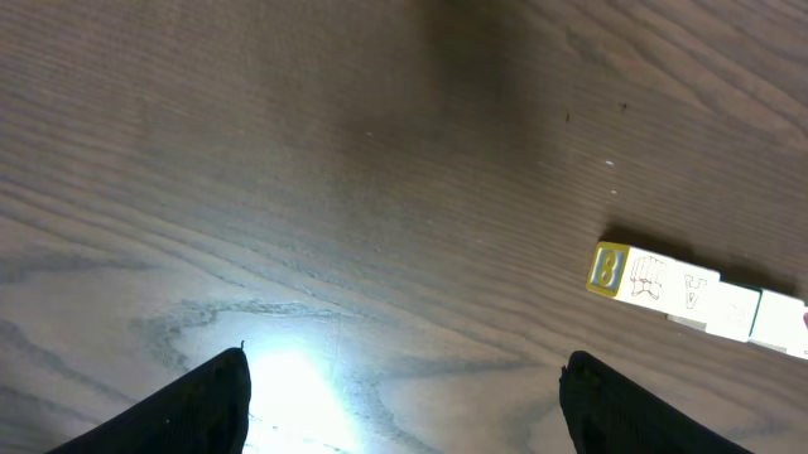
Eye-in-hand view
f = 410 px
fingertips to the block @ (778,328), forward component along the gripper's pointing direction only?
11.9 centimetres.
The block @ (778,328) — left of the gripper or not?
no
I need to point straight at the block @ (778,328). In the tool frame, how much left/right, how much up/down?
22.0 centimetres right / 8.7 centimetres down.
